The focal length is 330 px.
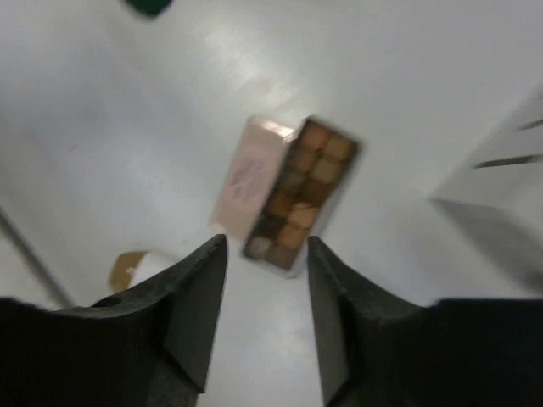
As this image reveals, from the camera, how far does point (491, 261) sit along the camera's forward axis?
257 mm

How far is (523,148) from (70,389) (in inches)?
8.92

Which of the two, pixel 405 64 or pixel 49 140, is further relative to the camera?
pixel 49 140

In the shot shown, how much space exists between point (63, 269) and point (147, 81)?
0.207 metres

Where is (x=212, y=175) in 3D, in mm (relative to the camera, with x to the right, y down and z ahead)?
(-59, -23, 296)

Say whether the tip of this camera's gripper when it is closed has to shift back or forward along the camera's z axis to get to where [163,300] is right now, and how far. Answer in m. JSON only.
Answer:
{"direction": "back", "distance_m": 0.072}

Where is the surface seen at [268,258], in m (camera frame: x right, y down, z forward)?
(-0.009, 0.047, 0.277)

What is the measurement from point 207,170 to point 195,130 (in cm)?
3.7

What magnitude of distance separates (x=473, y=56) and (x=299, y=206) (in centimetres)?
17.5

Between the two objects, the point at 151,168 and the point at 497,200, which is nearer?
the point at 497,200

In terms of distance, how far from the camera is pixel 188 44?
0.952 feet

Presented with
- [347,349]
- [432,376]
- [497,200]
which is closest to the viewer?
[432,376]

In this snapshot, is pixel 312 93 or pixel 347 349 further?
pixel 312 93

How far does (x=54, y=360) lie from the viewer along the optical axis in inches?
1.74

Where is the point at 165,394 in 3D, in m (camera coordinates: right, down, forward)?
(-0.027, 0.046, 0.078)

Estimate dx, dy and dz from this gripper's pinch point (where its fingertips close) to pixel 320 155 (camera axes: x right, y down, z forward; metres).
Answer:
(0.039, -0.055, 0.115)

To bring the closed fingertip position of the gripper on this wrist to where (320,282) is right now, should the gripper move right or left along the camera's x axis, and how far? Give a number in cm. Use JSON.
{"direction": "right", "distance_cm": 1.9}

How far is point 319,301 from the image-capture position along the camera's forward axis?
0.363ft

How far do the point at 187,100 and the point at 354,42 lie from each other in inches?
5.89

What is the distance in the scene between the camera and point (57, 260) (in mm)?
336

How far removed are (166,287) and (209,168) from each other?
0.217 m

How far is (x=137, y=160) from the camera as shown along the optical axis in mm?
309

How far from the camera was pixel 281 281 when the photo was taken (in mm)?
291

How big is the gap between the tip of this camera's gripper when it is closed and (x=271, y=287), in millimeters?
155

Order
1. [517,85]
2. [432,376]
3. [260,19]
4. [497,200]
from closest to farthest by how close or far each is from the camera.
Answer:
[432,376], [497,200], [517,85], [260,19]

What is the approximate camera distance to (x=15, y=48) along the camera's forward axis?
32.5cm

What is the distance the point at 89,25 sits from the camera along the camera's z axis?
307 millimetres
